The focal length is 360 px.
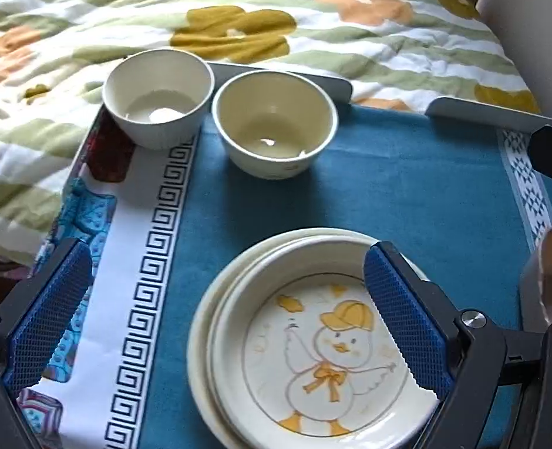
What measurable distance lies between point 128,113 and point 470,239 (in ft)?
1.281

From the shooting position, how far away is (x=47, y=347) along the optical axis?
78 millimetres

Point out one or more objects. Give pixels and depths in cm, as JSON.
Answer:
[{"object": "flowered quilt", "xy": [171, 19], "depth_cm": 70.6}]

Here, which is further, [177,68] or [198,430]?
[177,68]

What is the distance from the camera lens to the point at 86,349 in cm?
25.4

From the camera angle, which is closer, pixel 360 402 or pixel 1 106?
pixel 360 402

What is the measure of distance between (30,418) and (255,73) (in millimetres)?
381

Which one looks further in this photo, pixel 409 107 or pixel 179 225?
pixel 409 107

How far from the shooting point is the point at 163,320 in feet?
0.911

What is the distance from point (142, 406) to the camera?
0.795 feet

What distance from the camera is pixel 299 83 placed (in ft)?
1.132

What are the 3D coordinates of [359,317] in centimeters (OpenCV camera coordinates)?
(6.6, 7.5, 27.8)

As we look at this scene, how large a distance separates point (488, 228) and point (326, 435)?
27.2 centimetres

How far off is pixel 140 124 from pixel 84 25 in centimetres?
64.4

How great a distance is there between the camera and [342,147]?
1.255 ft

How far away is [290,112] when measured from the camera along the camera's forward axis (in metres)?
0.361

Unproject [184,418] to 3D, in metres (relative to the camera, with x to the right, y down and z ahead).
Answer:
(-0.062, 0.153, 0.244)

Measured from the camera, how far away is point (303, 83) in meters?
0.344
